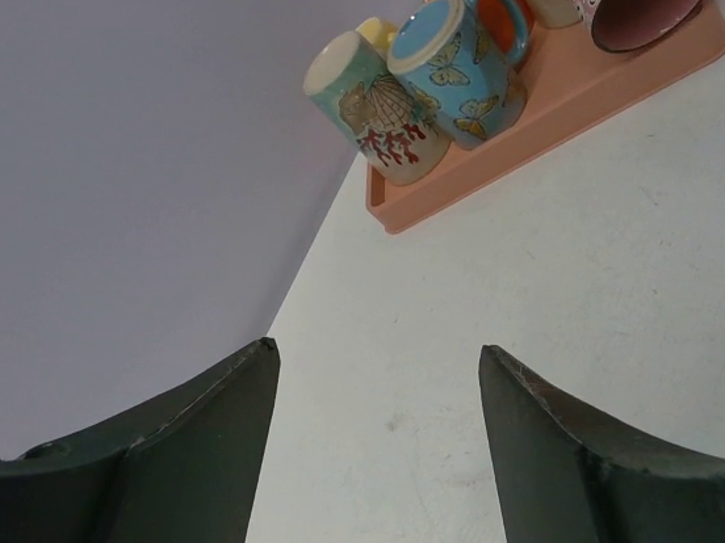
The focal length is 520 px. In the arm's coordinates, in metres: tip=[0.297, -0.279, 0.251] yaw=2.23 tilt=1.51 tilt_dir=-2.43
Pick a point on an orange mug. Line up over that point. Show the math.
Orange mug: at (493, 15)
Going straight down, the gripper lands at: (643, 505)
Error right in the image ≈ 0.001 m
Error up in the image ≈ 0.416 m
Image right, in the arm's axes = (cos(yaw), sin(yaw)) = (cos(2.23), sin(2.23)) = (-0.612, 0.790)
Image up, in the arm's axes = (-sin(yaw), cos(yaw)) = (-0.790, -0.612)
Move = error right · image right + error up · image up = 0.001 · (-0.612, 0.790) + 0.416 · (-0.790, -0.612) = (-0.329, -0.254) m
New position = tip + move = (0.297, -0.279) + (-0.329, -0.254) = (-0.032, -0.533) m
Length of the move = √((-0.329)² + (-0.254)²) = 0.416 m
Already lined up (within 0.02 m)? 0.416 ≥ 0.02, so no
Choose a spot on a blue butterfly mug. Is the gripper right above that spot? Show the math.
Blue butterfly mug: at (445, 59)
Going straight down, the gripper lands at: (643, 505)
Error right in the image ≈ -0.033 m
Error up in the image ≈ 0.329 m
Image right, in the arm's axes = (cos(yaw), sin(yaw)) = (cos(2.23), sin(2.23)) = (-0.612, 0.790)
Image up, in the arm's axes = (-sin(yaw), cos(yaw)) = (-0.790, -0.612)
Move = error right · image right + error up · image up = -0.033 · (-0.612, 0.790) + 0.329 · (-0.790, -0.612) = (-0.240, -0.227) m
New position = tip + move = (0.297, -0.279) + (-0.240, -0.227) = (0.057, -0.506) m
Length of the move = √((-0.240)² + (-0.227)²) = 0.330 m
Lined up (within 0.02 m)? 0.330 ≥ 0.02, so no
